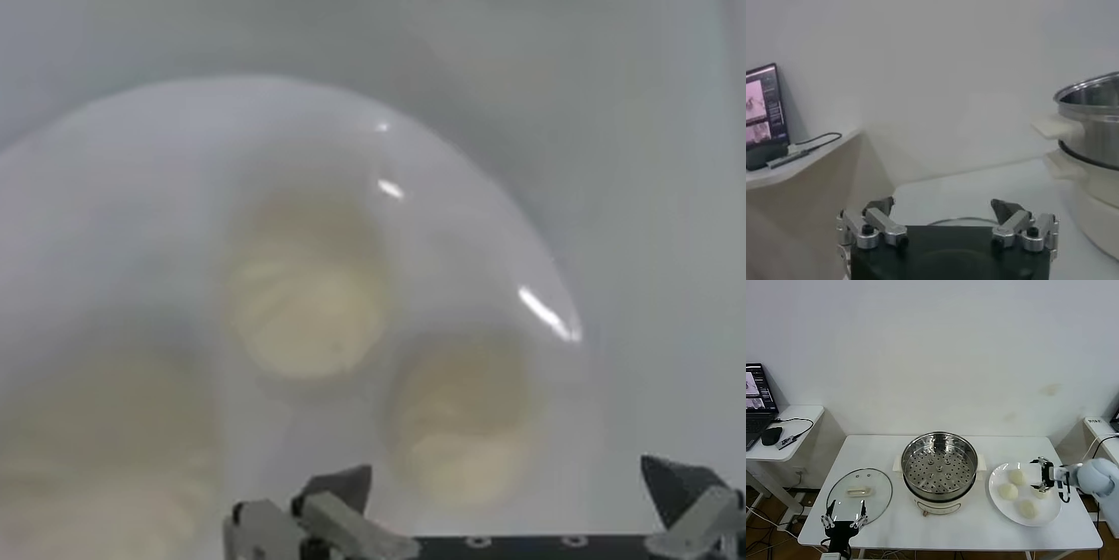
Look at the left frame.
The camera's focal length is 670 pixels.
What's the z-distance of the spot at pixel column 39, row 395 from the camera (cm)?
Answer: 26.3
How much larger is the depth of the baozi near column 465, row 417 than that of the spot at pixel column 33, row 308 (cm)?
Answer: 7.7
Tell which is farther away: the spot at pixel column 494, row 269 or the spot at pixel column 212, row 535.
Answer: spot at pixel column 494, row 269
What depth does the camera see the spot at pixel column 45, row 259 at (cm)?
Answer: 26.6
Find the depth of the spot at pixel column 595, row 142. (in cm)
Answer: 44.2
